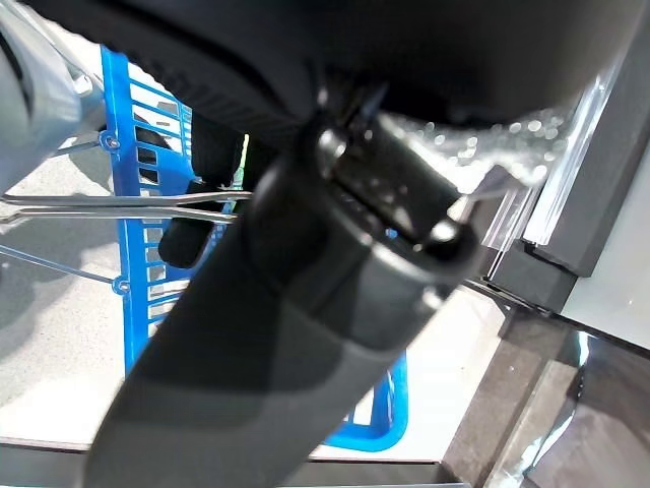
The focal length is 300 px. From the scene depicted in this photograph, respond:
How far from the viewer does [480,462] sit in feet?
2.872

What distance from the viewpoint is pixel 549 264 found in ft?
2.298

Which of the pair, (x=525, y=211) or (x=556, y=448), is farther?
(x=556, y=448)

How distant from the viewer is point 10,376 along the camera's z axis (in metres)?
0.471

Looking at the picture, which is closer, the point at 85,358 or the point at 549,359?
the point at 85,358

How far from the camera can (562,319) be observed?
786 millimetres

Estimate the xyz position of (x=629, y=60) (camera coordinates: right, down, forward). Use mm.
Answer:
(623, -406, 605)

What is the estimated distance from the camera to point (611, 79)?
59.3 centimetres

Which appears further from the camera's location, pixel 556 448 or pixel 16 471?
pixel 556 448

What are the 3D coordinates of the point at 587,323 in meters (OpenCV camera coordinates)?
(0.621, 0.158, 0.721)

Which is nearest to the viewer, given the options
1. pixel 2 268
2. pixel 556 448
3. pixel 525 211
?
pixel 2 268

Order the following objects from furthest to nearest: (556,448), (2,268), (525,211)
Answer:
(556,448)
(525,211)
(2,268)

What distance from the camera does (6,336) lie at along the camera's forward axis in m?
0.457

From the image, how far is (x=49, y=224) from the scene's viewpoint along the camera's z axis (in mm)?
444

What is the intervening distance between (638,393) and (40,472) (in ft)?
4.331

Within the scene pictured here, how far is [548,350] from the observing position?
821mm

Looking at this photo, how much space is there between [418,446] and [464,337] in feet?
1.185

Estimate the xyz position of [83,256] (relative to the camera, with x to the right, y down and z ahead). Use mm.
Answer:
(-379, -1, 473)

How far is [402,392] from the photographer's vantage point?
9.84 inches

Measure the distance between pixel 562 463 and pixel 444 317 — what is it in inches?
21.93

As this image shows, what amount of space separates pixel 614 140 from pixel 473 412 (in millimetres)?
799

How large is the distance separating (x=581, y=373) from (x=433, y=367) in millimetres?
450

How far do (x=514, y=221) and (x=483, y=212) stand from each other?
0.075m
